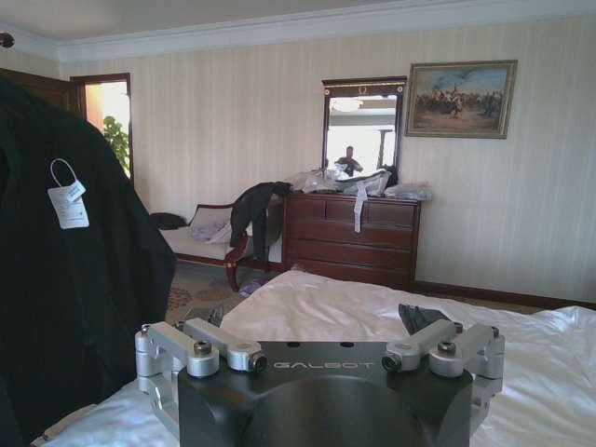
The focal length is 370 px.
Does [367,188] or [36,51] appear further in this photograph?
[36,51]

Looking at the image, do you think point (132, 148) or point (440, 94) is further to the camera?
point (132, 148)

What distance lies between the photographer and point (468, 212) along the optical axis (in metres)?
3.131

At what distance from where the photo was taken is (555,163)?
2861 mm

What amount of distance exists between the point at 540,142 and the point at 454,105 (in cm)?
72.5

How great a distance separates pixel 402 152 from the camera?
3258mm

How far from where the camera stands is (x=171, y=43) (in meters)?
3.913

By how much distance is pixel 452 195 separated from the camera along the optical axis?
3159 millimetres

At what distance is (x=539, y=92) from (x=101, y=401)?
3.435 metres

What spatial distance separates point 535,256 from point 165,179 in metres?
3.760

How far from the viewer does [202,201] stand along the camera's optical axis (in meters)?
4.053

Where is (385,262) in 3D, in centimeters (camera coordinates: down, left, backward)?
(29.0, -74.4, -295.5)

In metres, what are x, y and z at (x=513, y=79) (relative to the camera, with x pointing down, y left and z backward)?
(-1.171, -1.759, -2.883)

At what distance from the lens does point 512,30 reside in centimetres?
284.7

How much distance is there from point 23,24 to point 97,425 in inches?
185.16

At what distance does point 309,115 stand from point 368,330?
2.753 m

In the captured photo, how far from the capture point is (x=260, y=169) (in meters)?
3.761

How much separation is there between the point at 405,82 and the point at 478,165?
0.940 meters

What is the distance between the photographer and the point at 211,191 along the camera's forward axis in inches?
157.43

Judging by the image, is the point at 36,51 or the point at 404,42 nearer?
the point at 404,42

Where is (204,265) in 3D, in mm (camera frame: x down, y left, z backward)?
(420, 938, -3875)
